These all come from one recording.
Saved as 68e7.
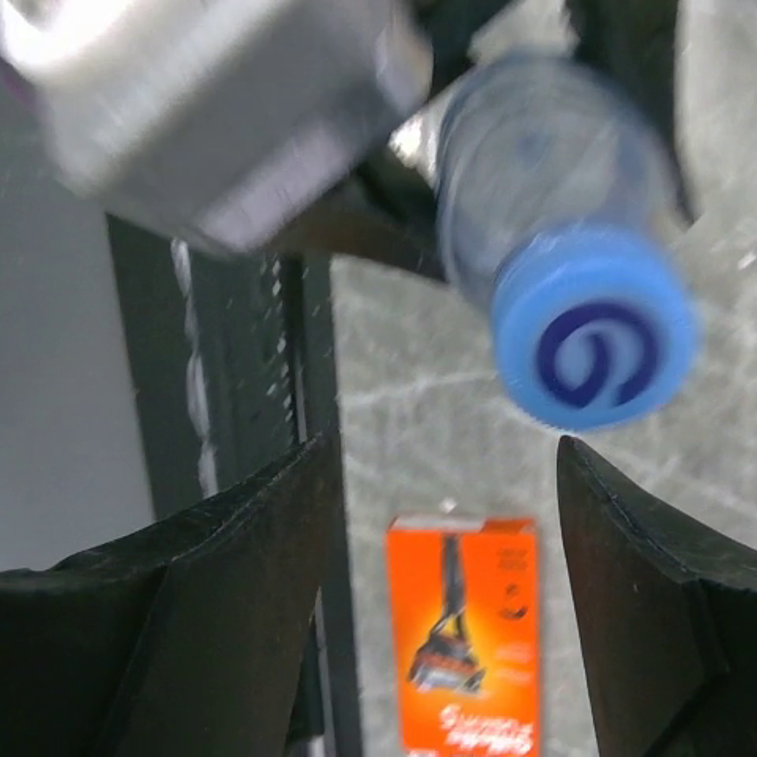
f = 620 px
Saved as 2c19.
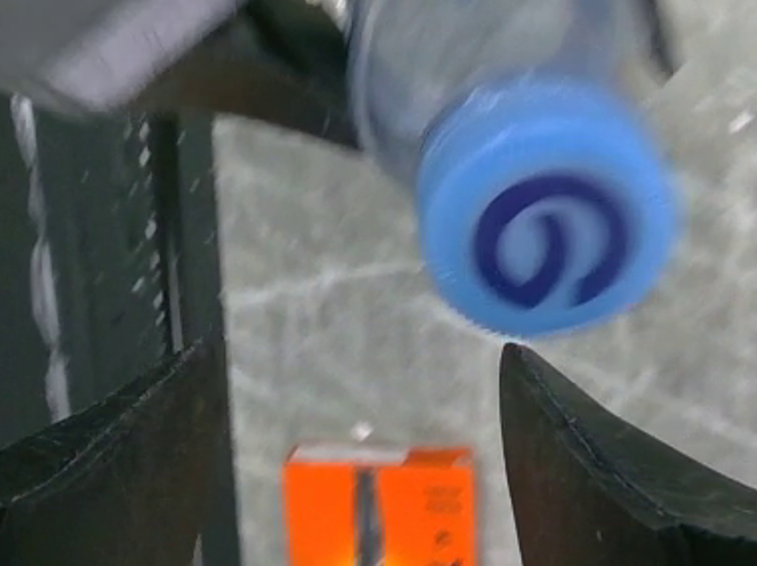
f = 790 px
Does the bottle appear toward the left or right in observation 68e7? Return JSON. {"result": "right"}
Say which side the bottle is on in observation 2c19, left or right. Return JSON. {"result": "right"}
